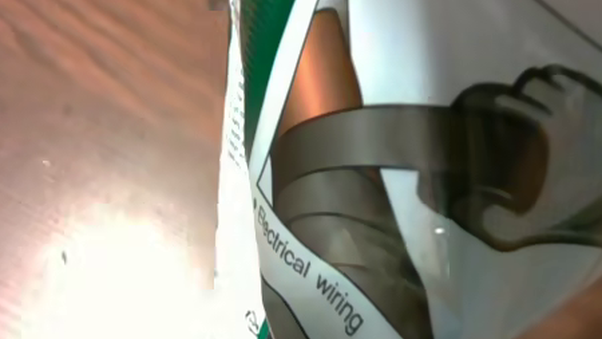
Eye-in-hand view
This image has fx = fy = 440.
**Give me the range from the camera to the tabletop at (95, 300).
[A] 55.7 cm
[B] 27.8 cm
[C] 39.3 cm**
B

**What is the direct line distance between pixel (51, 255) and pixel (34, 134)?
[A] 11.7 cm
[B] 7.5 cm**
B

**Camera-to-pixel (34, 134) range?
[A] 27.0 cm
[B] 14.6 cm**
A

